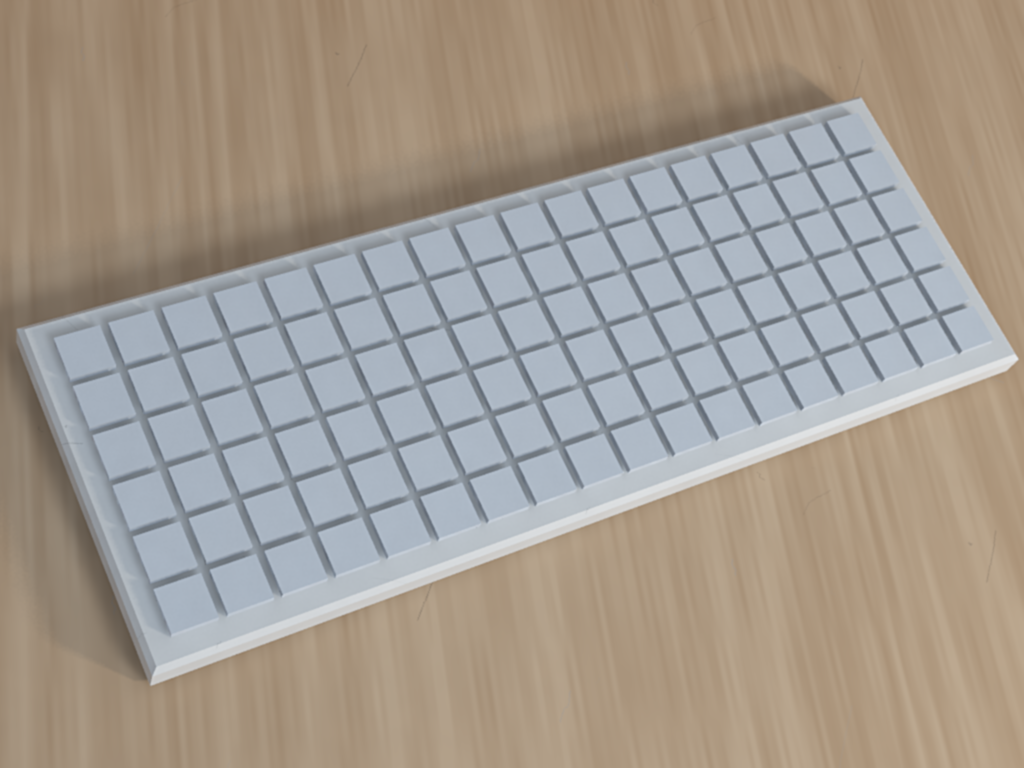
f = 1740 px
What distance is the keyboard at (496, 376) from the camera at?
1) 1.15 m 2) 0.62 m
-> 2
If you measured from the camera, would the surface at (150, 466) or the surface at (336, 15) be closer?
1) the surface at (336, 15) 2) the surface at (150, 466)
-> 2
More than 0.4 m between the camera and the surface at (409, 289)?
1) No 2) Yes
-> 2
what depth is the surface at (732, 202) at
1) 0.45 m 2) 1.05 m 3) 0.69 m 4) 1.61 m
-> 3
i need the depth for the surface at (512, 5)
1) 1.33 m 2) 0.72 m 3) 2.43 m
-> 2
